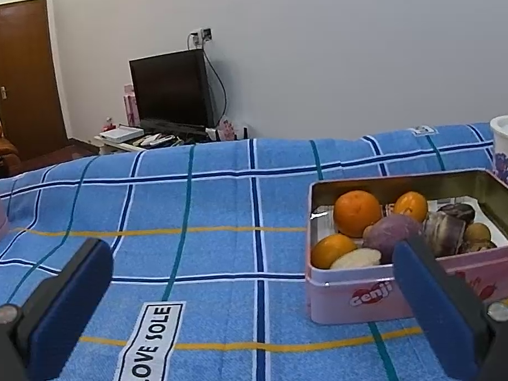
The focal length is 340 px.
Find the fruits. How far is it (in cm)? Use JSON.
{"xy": [357, 213], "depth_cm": 29.3}
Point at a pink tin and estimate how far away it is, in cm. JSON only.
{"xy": [376, 303], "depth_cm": 20.1}
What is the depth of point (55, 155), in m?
3.78
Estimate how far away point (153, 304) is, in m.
0.25
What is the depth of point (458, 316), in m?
0.06
